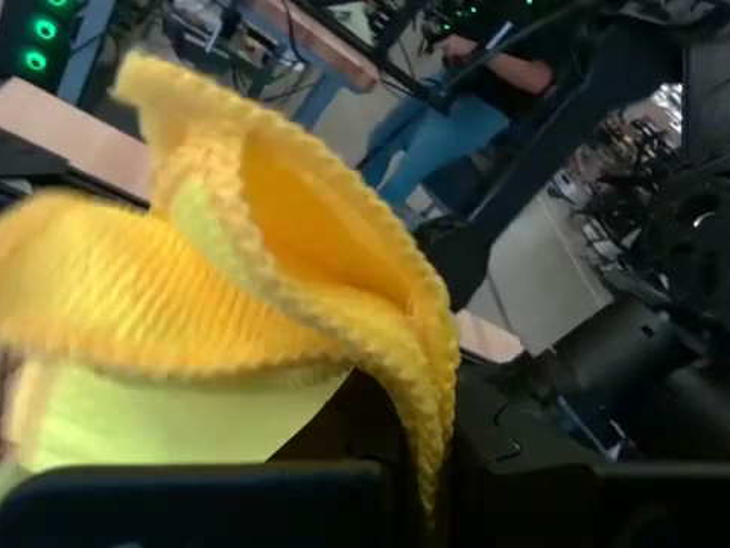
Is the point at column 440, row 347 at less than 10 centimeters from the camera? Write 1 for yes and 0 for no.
1
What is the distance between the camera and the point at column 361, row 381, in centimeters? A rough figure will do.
Around 8 centimeters
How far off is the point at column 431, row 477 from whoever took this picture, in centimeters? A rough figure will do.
Around 7 centimeters
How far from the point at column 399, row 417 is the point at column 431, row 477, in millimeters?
Around 10 millimeters
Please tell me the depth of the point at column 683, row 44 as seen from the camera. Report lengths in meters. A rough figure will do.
Around 0.35 meters
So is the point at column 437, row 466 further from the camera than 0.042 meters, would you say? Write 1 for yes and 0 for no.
1
